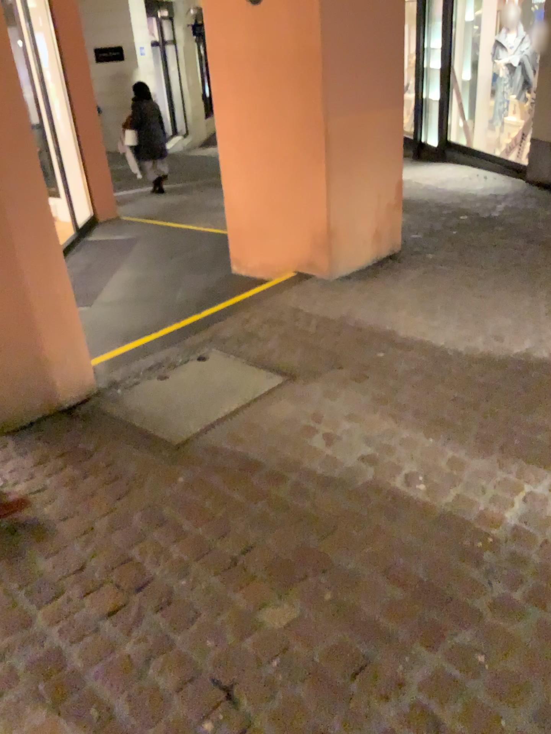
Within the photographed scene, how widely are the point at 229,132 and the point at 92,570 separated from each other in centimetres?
335

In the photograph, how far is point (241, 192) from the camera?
4445mm

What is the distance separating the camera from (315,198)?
4.02 metres

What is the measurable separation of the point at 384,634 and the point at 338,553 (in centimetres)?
31

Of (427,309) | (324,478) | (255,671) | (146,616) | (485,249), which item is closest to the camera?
(255,671)

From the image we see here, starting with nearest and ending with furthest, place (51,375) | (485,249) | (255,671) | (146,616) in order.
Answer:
(255,671) < (146,616) < (51,375) < (485,249)

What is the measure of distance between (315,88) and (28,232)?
6.84ft

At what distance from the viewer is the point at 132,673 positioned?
1.51m

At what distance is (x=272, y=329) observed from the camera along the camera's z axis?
348 centimetres

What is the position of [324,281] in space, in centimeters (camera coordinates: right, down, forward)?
(34, -53, 420)

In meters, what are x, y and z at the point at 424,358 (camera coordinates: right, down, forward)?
(0.76, 0.00, 3.09)

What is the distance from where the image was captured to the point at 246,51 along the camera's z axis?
393 cm

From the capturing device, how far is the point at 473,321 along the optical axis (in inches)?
139

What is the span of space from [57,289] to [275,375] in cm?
107

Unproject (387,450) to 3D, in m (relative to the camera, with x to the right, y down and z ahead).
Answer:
(0.44, 0.35, 2.38)

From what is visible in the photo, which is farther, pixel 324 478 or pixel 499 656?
pixel 324 478

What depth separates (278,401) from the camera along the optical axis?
108 inches

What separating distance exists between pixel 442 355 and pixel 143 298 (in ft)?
7.50

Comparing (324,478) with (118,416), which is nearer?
(324,478)

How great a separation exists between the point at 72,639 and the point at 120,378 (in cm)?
155

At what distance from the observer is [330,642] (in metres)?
1.58

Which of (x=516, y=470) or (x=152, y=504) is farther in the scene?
(x=516, y=470)

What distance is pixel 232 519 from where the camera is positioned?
203cm
